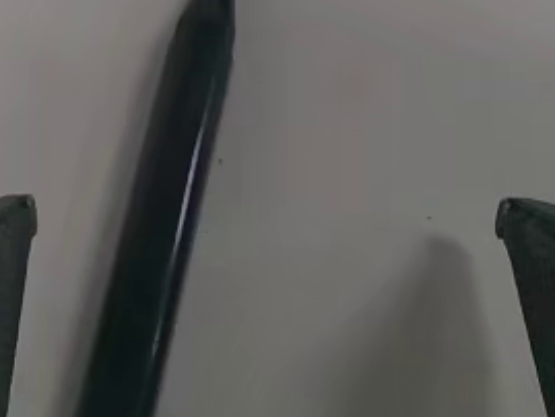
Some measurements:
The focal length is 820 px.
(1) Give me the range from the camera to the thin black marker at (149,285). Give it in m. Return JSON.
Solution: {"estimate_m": 0.106}
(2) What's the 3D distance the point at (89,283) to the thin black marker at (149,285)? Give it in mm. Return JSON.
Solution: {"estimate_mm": 10}
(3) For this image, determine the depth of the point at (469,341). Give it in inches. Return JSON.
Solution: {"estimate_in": 4.3}
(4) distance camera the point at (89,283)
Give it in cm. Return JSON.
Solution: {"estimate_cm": 11.1}
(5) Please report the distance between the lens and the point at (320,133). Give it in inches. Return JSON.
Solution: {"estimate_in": 4.6}
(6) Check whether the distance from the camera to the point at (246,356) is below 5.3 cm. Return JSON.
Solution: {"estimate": false}
